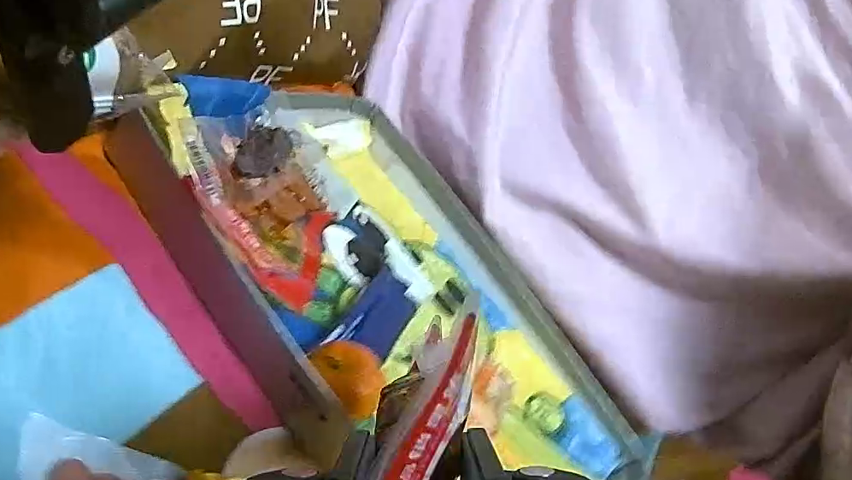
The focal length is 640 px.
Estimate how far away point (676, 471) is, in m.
0.453
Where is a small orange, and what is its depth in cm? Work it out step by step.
Location: (347, 364)
Opposite edges: (332, 391), (377, 357)
Size in pixels = sqrt((377 - 332)^2 + (391 - 357)^2) = 56 px
Physical size ≈ 2.5 cm
Depth = focal length * physical size / size in pixels = 640 * 2.5 / 56 = 28.6 cm
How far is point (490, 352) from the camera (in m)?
0.449
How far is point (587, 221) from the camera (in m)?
0.559
